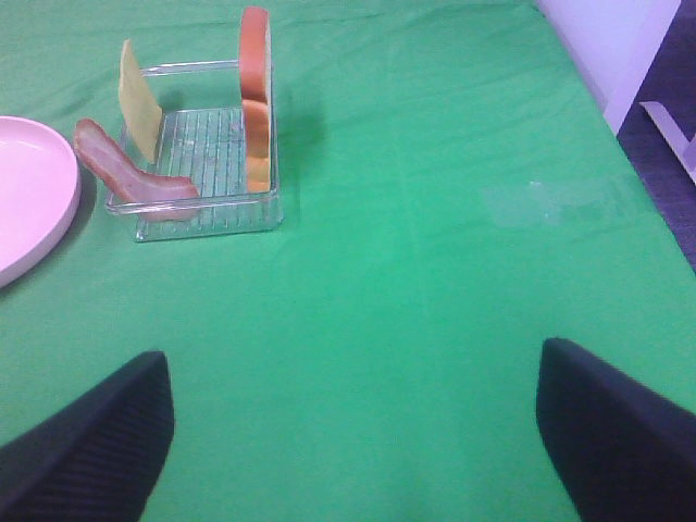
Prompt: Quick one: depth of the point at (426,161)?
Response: 50.9 cm.

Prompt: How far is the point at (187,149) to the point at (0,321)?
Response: 21.5 cm.

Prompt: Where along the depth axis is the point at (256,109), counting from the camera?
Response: 41.5 cm.

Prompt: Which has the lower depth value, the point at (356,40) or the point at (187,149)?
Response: The point at (187,149).

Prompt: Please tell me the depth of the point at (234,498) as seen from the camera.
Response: 32.4 cm.

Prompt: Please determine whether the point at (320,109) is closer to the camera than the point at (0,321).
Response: No.

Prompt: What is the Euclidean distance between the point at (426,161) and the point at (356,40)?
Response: 21.7 cm.

